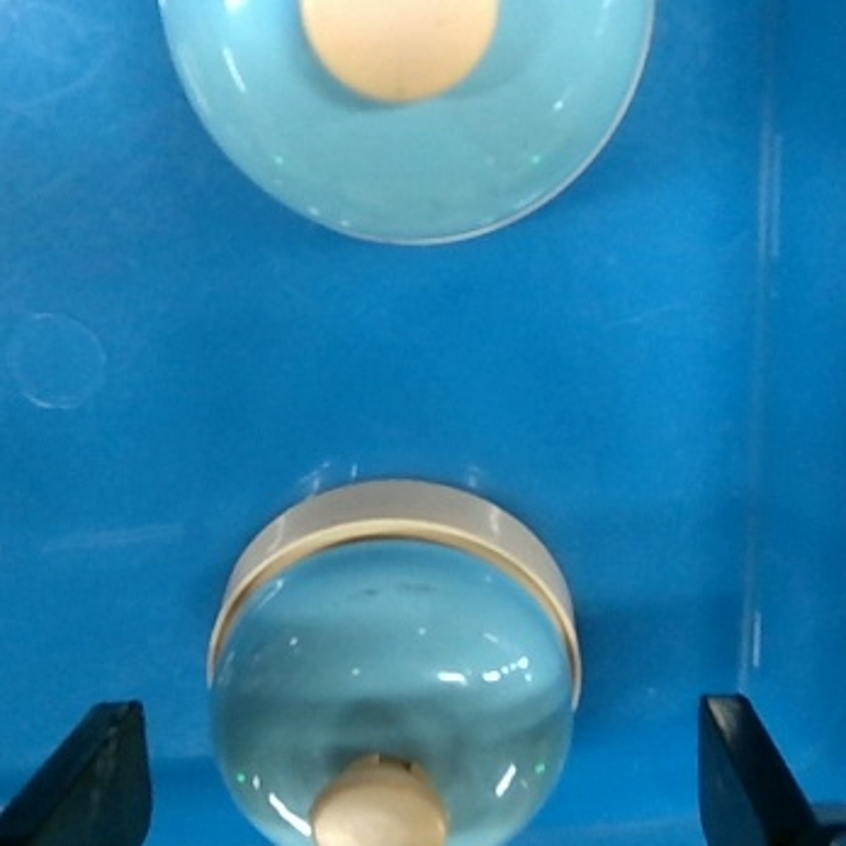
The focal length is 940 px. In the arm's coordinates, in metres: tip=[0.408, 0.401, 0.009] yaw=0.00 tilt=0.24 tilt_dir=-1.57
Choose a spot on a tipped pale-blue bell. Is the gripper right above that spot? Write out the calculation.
Tipped pale-blue bell: pixel (392, 684)
Spot straight below the gripper: (422, 715)
Error right in the picture ≈ -0.002 m
Error up in the picture ≈ 0.025 m
Picture right, in the arm's axes = (cos(yaw), sin(yaw)) = (cos(0.00), sin(0.00)) = (1.000, 0.000)
Picture up, in the arm's axes = (-sin(yaw), cos(yaw)) = (0.000, 1.000)
Move = error right × picture right + error up × picture up = -0.002 × (1.000, 0.000) + 0.025 × (0.000, 1.000) = (-0.002, 0.025) m
Target = tip + move = (0.408, 0.401) + (-0.002, 0.025) = (0.406, 0.426) m
Length of the move = √((-0.002)² + 0.025²) = 0.025 m
Lined up (within 0.02 m)? 0.025 ≥ 0.02, so no
